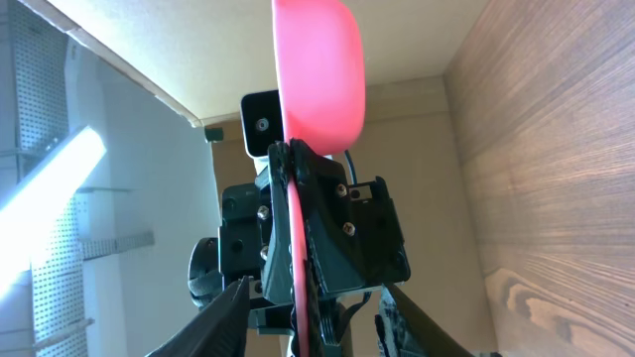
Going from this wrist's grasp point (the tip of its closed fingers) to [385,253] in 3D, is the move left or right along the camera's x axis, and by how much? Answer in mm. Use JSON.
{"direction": "right", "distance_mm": 36}

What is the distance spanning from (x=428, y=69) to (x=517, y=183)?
1.388 feet

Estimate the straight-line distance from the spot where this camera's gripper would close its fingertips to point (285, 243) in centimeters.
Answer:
3.2

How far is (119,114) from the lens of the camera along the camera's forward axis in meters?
2.370

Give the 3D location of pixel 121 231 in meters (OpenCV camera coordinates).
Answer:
(-1.396, 0.388, 2.315)

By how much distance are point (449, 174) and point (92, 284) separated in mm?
2205

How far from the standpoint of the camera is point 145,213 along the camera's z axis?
2.316 meters

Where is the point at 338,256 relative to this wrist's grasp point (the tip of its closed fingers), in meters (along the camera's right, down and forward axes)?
(0.010, -0.003, 0.034)

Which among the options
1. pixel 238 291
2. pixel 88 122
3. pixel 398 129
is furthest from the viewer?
pixel 88 122

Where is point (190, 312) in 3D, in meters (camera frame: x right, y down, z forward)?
(-0.874, 0.950, 2.252)

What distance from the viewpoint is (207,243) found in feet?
0.846

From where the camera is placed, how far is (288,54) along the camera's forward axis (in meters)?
0.116

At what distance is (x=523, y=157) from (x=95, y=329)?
8.003 feet

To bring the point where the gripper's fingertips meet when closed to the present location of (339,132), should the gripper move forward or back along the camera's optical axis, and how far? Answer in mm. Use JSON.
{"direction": "forward", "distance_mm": 36}

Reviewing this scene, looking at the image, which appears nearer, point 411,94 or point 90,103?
point 411,94

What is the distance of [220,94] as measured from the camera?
0.835 meters

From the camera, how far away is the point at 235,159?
983mm

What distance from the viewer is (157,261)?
2.290 meters

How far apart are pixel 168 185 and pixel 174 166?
149 millimetres

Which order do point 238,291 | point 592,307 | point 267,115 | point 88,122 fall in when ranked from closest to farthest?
1. point 238,291
2. point 267,115
3. point 592,307
4. point 88,122

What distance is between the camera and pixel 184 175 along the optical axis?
231.2 cm

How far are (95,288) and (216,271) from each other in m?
2.318

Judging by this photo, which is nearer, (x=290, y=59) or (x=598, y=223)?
(x=290, y=59)

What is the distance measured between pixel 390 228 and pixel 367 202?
2.0 cm

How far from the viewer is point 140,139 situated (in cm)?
234.9

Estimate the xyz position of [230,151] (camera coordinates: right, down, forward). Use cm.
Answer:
(-25.6, -8.2, 98.5)

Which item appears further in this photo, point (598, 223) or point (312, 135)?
point (598, 223)
